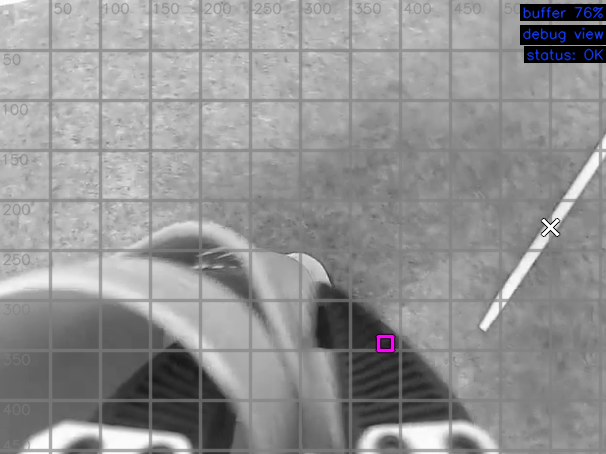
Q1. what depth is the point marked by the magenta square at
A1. approx. 0.106m

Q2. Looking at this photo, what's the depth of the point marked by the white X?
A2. approx. 0.223m

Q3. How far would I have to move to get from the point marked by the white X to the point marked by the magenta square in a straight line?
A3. approx. 0.161m

